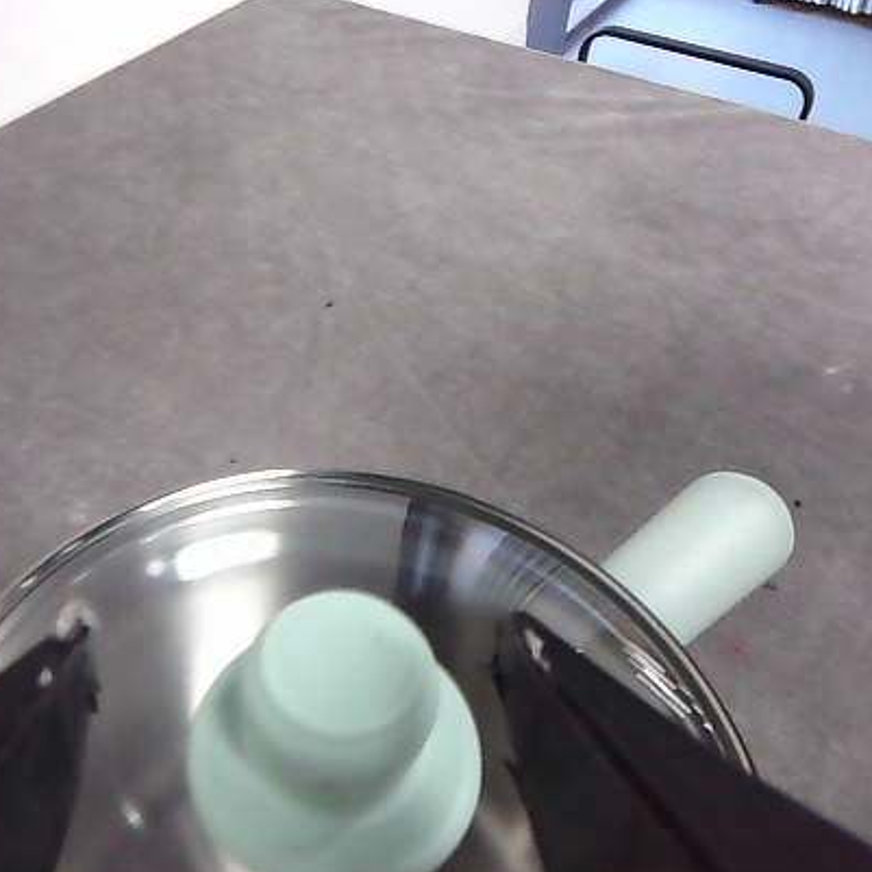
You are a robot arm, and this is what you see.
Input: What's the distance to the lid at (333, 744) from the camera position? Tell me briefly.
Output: Looks like 148 mm.
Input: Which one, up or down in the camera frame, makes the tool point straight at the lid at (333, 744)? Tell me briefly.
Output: Down.
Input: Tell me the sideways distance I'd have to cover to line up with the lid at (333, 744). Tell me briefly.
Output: Maybe 4 mm right.
